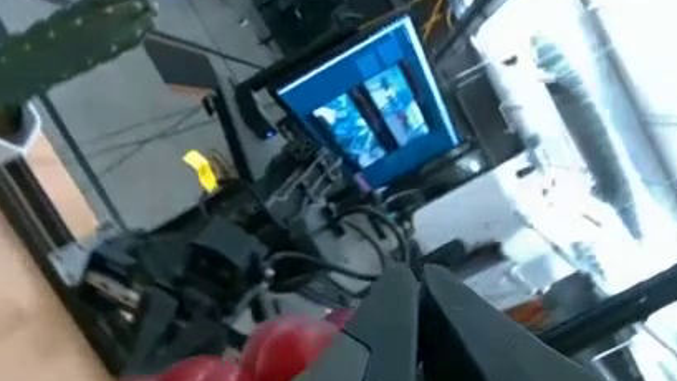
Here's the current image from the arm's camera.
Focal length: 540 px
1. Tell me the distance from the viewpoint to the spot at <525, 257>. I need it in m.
About 4.69 m
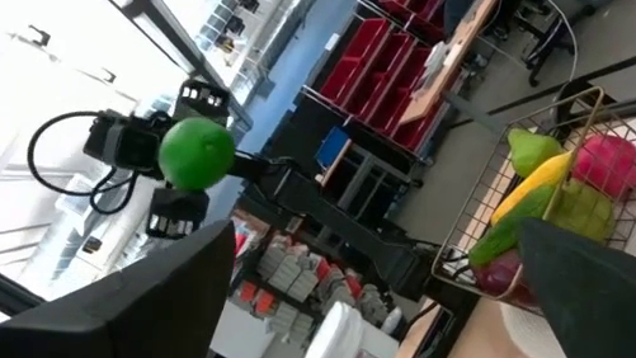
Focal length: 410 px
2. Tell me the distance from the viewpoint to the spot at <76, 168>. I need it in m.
About 3.82 m
